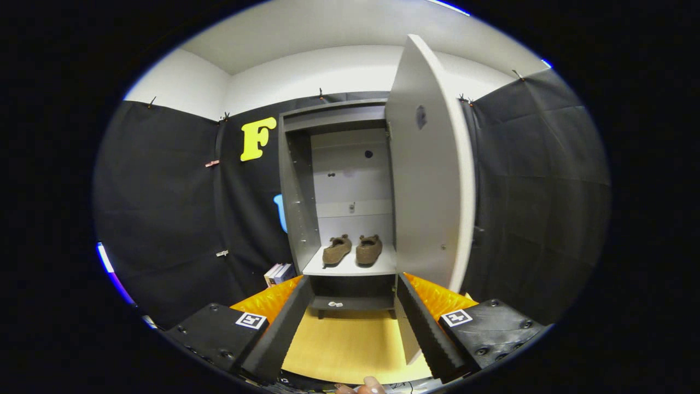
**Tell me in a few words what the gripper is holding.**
Nothing, it's empty.

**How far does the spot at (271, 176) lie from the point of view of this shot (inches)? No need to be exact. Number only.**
36

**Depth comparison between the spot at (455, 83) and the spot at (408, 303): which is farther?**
spot at (455, 83)

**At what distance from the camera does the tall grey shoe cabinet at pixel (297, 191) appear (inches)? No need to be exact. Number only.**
24

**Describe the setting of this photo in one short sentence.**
It is an indoor space with black fabric hung along pale walls and an open cabinet in the middle.

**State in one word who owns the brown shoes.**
Unknown

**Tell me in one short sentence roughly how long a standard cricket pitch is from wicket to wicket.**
A cricket pitch is about 20 metres (22 yards) long between the wickets.

